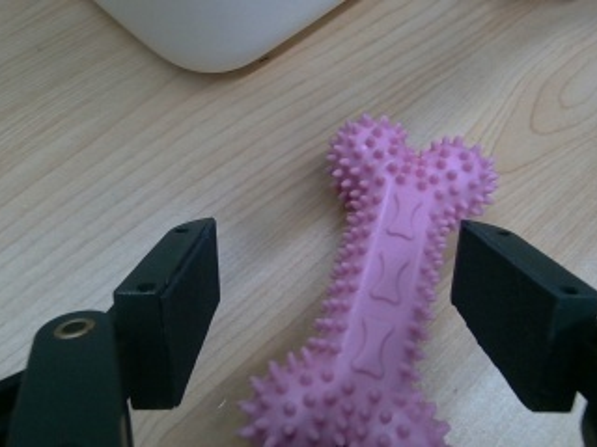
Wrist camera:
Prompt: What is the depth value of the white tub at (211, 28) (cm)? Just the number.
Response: 15.0

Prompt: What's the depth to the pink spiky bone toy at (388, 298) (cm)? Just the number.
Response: 11.5

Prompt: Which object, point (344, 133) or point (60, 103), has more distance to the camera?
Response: point (60, 103)

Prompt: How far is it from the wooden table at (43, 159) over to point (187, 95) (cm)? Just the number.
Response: 6.4

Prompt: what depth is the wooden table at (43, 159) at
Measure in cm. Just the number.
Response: 16.3

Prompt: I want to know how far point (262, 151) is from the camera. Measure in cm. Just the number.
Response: 16.7

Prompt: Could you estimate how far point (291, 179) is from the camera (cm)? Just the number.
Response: 16.2

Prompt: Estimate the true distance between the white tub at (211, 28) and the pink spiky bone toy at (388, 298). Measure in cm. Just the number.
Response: 11.6

